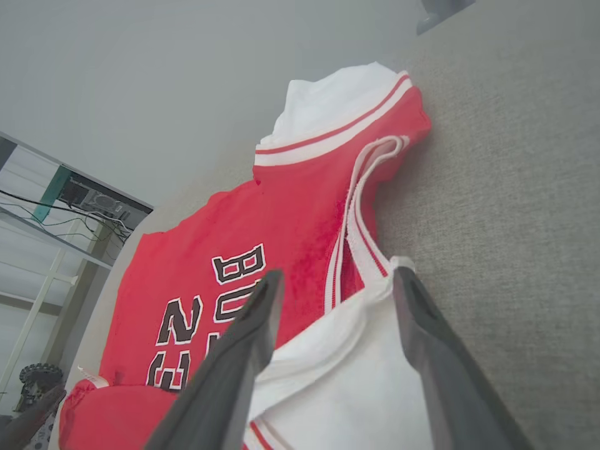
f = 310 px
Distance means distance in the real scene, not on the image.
Query: How far off is the spot at pixel (x=432, y=190) from the spot at pixel (x=144, y=284)? Roughly is fine. Tell me briefly.
Result: roughly 36 cm
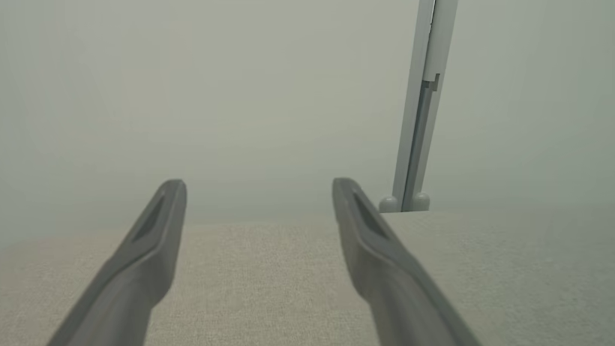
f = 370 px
Query: How far off is the spot at pixel (x=566, y=300) from the spot at pixel (x=121, y=22)? Roughly is fine. Tell me briefly.
Result: roughly 69 cm
